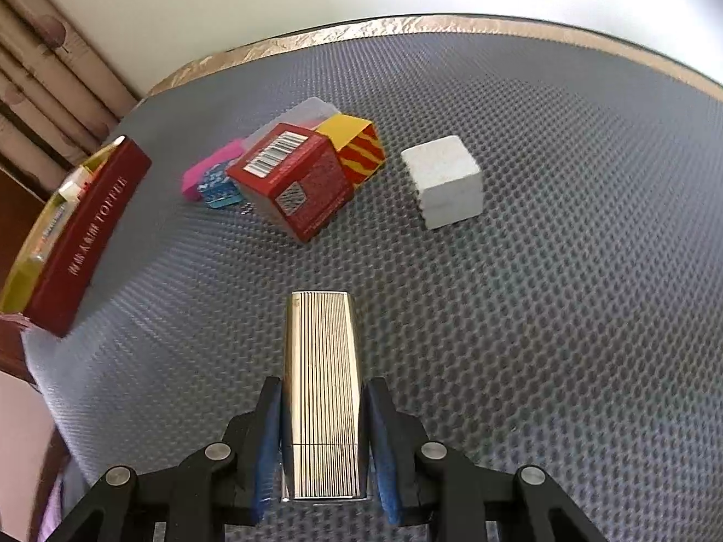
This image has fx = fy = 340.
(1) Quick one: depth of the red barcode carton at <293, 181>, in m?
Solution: I'd estimate 0.163 m.
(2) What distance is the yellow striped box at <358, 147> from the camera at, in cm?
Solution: 18.3 cm.
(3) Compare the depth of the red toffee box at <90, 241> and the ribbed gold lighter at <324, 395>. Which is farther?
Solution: The red toffee box lies farther out.
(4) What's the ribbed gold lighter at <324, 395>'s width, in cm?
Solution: It measures about 2.6 cm.
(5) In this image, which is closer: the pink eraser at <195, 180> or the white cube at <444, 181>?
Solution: Should be the white cube.
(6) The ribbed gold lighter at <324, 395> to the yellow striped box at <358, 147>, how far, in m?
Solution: They're about 0.142 m apart.
